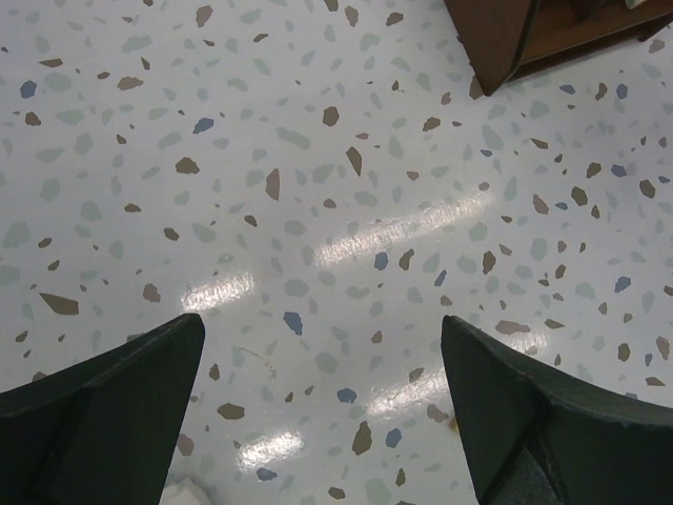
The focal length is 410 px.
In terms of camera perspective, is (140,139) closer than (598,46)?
Yes

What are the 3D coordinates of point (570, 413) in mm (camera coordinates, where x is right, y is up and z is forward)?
(38, -26, 67)

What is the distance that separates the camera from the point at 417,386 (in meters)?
0.34

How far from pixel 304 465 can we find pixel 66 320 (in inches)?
8.65

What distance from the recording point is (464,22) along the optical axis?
1.192ft

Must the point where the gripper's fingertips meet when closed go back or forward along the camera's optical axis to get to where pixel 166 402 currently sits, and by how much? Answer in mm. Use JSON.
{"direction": "back", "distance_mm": 32}

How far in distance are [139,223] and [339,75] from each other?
0.707 feet

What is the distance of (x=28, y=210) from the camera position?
32.6 cm

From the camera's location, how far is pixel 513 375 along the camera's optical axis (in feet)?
0.29

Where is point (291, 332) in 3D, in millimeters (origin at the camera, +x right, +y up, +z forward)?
(-42, -63, 336)

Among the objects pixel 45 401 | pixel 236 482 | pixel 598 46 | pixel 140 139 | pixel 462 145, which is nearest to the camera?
pixel 45 401

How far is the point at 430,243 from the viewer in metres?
0.36

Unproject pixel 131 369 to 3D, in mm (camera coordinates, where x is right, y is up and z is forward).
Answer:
(-50, -27, 97)

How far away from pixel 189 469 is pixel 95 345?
122 mm

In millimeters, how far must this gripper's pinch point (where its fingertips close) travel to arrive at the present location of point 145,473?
69

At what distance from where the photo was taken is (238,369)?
328 millimetres

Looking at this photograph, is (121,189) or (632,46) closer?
(121,189)

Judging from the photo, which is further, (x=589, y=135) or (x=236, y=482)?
(x=589, y=135)

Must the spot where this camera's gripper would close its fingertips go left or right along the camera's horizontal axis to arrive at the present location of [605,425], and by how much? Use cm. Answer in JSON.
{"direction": "right", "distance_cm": 4.6}

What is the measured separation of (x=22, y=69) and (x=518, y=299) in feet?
1.53

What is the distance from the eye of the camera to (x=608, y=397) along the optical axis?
0.255ft

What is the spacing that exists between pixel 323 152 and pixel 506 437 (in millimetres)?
301

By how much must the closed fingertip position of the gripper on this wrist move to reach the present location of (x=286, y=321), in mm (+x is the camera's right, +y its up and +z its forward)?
(-38, -29, 188)

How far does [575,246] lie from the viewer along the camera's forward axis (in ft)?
1.22

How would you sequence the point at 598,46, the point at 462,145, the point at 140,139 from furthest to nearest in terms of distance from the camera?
the point at 598,46
the point at 462,145
the point at 140,139

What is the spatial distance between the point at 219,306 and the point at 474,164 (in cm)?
25.5

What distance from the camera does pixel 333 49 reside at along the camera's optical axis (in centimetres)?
37.0
